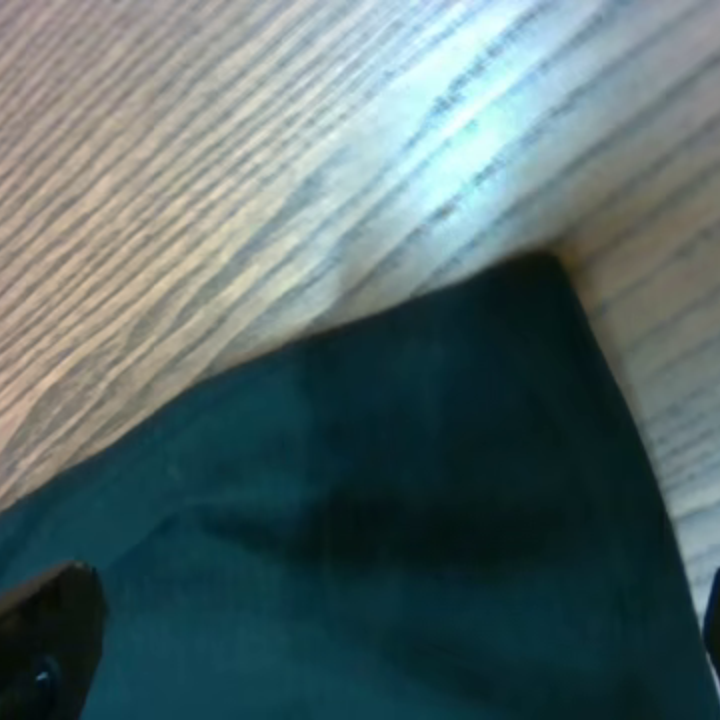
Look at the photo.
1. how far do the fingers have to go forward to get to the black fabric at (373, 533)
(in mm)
74 millimeters
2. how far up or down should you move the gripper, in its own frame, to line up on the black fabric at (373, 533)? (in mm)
50 millimeters down
